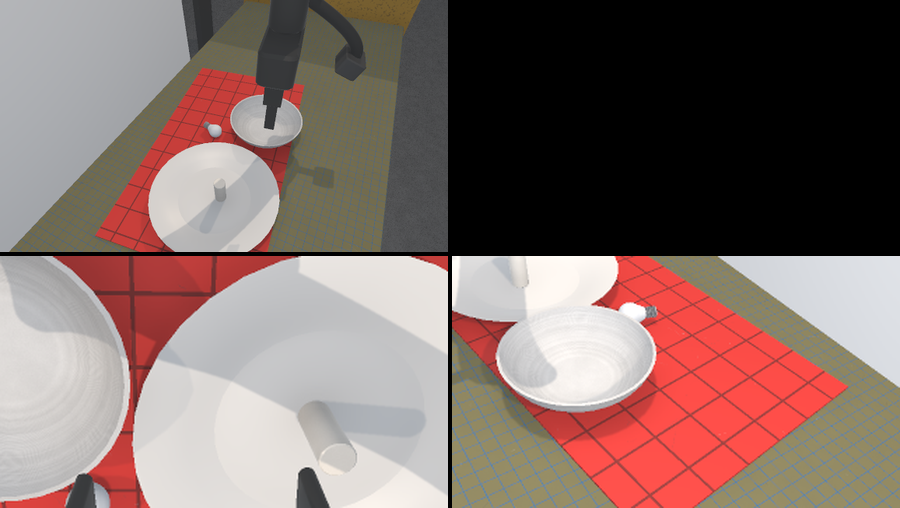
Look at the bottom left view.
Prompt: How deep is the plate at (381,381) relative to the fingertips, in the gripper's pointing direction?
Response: I'd say 15.4 centimetres.

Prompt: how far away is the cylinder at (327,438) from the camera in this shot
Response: The depth is 24.6 centimetres.

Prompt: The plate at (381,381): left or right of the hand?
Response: Right, no doubt.

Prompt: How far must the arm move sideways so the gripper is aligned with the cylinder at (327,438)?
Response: Probably 7.1 centimetres to the right.

